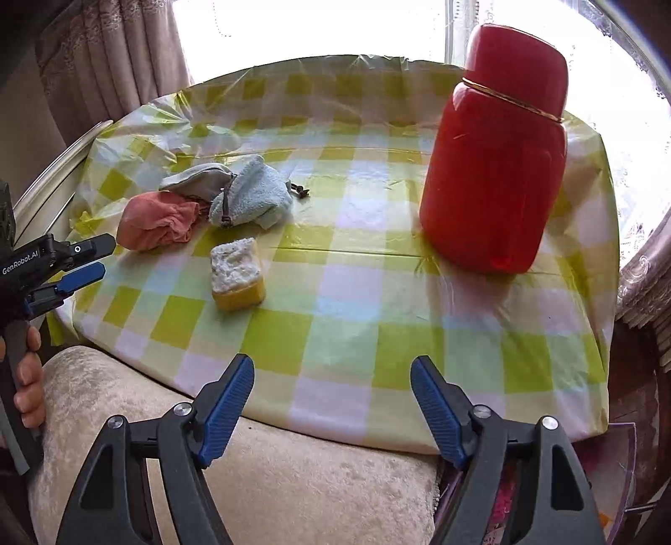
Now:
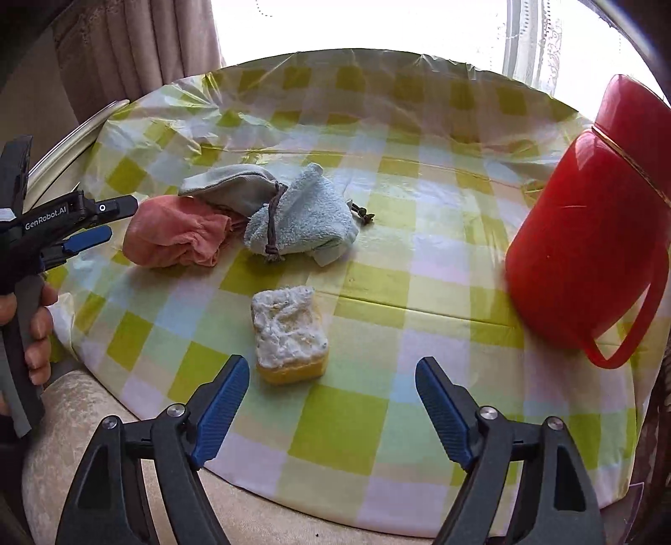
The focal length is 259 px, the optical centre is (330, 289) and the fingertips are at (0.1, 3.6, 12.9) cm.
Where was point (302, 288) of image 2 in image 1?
[245, 240]
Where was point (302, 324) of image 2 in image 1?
[244, 263]
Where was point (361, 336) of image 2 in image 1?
[293, 273]
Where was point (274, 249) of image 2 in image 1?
[227, 217]
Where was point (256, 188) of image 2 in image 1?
[216, 179]
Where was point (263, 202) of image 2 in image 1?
[221, 188]
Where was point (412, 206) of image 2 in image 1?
[344, 181]
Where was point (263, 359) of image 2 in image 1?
[216, 287]
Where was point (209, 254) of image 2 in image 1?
[183, 232]
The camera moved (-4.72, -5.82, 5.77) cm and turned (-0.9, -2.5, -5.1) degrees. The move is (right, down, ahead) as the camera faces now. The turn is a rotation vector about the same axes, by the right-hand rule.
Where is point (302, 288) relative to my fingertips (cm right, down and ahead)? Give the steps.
Match in image 1: (245, 240)
Lens distortion: too large to triangulate
Depth by eye ≈ 18.4 cm
Right of the camera = (x - centre x) · depth / focal length = (302 - 330) · 18.4 / 259 = -2.0 cm
Down from the camera = (y - centre y) · depth / focal length = (288 - 289) · 18.4 / 259 = -0.1 cm
From the fingertips = (right, down, depth) - fingertips = (-2.0, -0.1, 18.4) - (0.1, 3.6, 12.9) = (-2.1, -3.7, 5.5) cm
Is that point where the fingertips would close? no
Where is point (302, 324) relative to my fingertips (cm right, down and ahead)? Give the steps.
Match in image 1: (244, 263)
Lens distortion: small
Without the rotation = (244, 263) rotated by (0.9, 2.5, 5.1) degrees = (259, 252)
Shift in y = 252 - 324 = -72 px
Pixels from centre = 252 - 289 = -37 px
Depth = (focal length · move down - pixels from centre · move ahead) / shift = (259 · (-5.82) - (-37) · 5.77) / (-72) = (-1507.38 - (-213.49)) / (-72) = -1293.89 / (-72) = 18.0 cm
Right of the camera = (x - centre x) · depth / focal length = (302 - 330) · 18.0 / 259 = -1.9 cm
Down from the camera = (y - centre y) · depth / focal length = (324 - 289) · 18.0 / 259 = 2.4 cm
From the fingertips = (right, down, depth) - fingertips = (-1.9, 2.4, 18.0) - (0.1, 3.6, 12.9) = (-2.0, -1.2, 5.1) cm
Is that point where the fingertips would close? no
